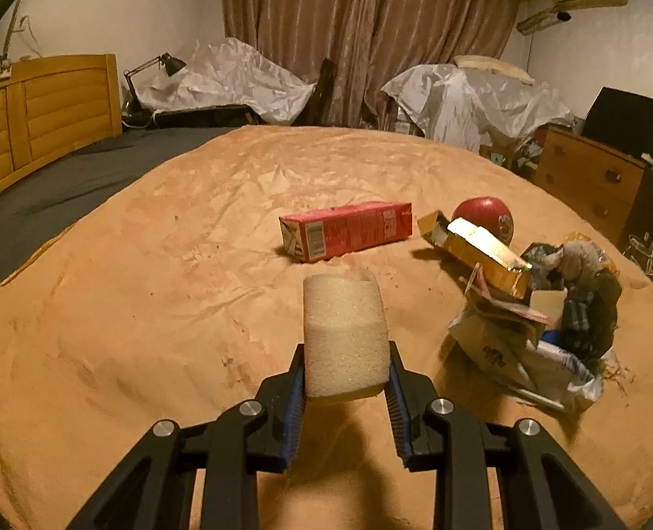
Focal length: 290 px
I'd like to know which is nearer the camera: the red ball at pixel (484,212) or the orange blanket at pixel (130,302).
(A) the red ball (B) the orange blanket

B

In terms of distance from the camera, does the pale foam block at pixel (344,338) exceed the red carton at pixel (349,231)?
(A) No (B) Yes

A

What's the z-distance of the open gold box at pixel (482,250) from the camera?
(A) 9.1 inches (B) 15.8 inches

A

What's the distance to the desk lamp at pixel (174,64) from the camera position?
(A) 25.6 inches (B) 48.3 inches

B

Checking: how far is the surface at (588,316) from my camera right now?
(A) 2.6 inches (B) 5.4 inches

B

